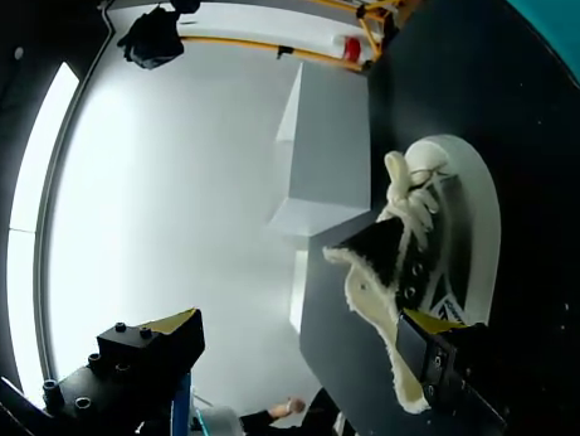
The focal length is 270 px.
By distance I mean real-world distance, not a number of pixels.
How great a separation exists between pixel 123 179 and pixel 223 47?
1.24m

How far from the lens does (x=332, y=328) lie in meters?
0.52

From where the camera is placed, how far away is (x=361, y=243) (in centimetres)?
18.4

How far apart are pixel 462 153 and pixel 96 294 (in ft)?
6.72

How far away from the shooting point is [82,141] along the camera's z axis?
151.7 cm

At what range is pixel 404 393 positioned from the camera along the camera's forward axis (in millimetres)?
189

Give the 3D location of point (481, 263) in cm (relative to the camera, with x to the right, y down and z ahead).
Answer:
(15.0, 3.6, 16.7)

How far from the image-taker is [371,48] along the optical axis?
188.4cm

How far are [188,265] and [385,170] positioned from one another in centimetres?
145.6

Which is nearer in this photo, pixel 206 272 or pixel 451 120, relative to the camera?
pixel 451 120

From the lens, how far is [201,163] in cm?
162.7

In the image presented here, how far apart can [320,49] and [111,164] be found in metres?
1.95

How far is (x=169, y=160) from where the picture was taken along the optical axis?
1.60 metres

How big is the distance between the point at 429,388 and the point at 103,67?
2.64 metres

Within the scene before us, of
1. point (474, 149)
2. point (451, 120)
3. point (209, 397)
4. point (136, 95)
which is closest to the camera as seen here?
point (474, 149)

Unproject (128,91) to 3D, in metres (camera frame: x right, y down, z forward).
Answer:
(-1.245, -0.967, 1.600)

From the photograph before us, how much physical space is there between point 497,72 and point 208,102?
5.955 ft

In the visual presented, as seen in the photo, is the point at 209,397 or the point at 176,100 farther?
the point at 176,100

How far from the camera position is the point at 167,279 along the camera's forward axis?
153.4 cm

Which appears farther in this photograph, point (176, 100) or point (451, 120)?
point (176, 100)

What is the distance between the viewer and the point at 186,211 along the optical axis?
5.211 ft

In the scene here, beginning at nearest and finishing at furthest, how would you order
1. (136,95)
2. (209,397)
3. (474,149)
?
(474,149) → (209,397) → (136,95)

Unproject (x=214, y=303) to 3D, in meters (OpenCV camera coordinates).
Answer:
(-0.475, 0.529, 1.558)
